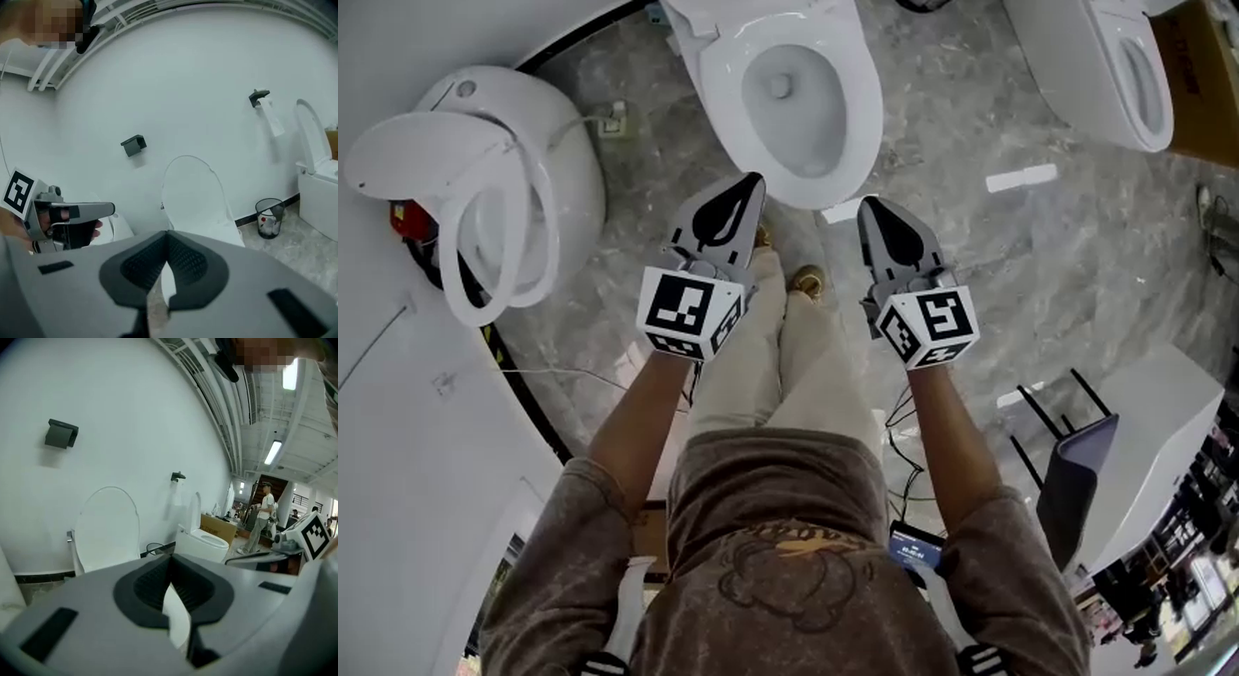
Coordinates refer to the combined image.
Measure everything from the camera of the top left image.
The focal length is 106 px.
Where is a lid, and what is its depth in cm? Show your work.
Position in the image: (191, 187)
Edges: (163, 198), (221, 185)
Apparent size = sqrt((221 - 163)**2 + (198 - 185)**2) = 59 px
Actual size ~ 33.6 cm
Depth = focal length * actual size / apparent size = 106 * 33.6 / 59 = 60.4 cm
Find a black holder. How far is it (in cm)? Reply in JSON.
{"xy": [133, 144], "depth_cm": 78.7}
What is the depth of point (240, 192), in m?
0.79
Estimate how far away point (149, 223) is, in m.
1.06
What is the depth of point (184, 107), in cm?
72.8
